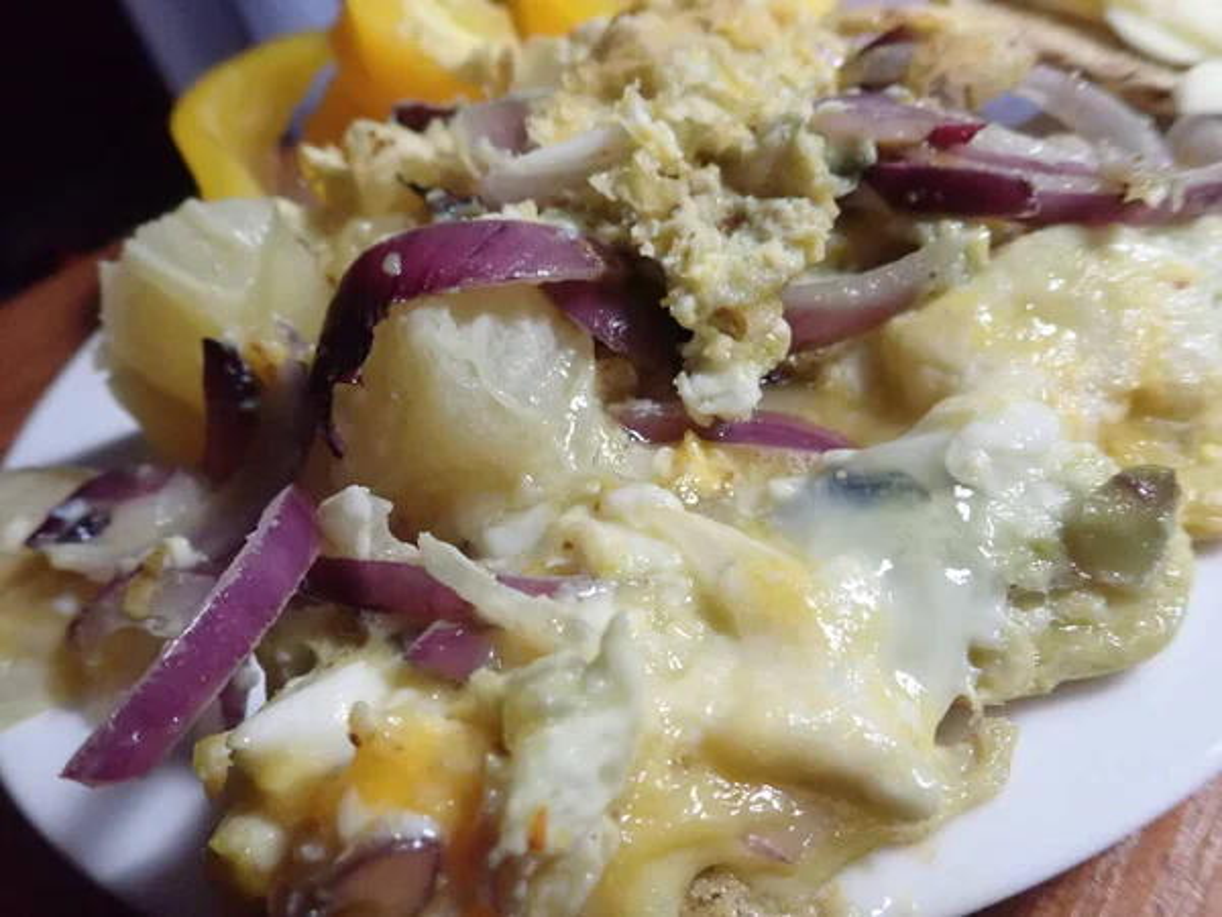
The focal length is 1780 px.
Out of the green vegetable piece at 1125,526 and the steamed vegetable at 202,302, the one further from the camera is the steamed vegetable.
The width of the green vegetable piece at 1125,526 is 16 millimeters.
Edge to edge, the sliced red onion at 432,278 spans 9 millimeters.
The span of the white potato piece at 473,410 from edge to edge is 36 millimeters.
